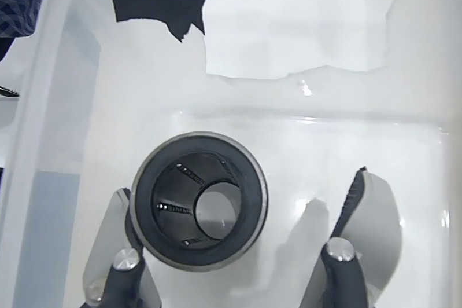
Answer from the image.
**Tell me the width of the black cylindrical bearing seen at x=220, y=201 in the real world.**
roughly 2.0 inches

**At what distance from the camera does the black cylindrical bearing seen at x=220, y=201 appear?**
roughly 6.6 inches

